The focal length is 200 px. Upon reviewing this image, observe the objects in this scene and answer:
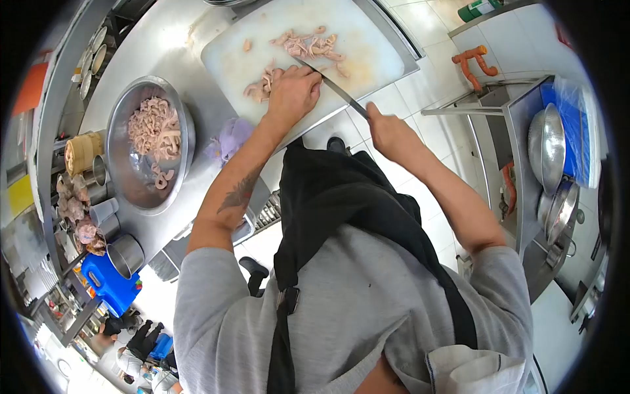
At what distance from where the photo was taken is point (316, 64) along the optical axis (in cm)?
36.0

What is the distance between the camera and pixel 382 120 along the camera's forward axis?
318mm

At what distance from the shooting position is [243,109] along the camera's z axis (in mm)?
409

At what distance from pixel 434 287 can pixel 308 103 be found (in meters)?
0.354

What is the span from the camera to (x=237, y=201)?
0.344 meters

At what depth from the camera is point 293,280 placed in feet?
0.666

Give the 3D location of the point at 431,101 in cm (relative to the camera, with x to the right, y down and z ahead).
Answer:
(91.8, -76.9, 113.6)

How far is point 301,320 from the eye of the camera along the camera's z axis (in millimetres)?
167

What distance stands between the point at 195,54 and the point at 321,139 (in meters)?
0.946

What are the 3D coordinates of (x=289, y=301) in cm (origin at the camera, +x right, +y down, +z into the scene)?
(-1.8, 9.3, 18.1)

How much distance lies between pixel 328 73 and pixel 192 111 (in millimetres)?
348

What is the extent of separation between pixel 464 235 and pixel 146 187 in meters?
0.825

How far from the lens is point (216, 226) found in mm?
323

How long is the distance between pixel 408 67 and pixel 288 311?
1.764 ft

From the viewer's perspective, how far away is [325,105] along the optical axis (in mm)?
402

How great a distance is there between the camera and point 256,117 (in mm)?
414

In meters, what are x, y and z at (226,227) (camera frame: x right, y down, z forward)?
(-0.147, 0.040, 0.347)
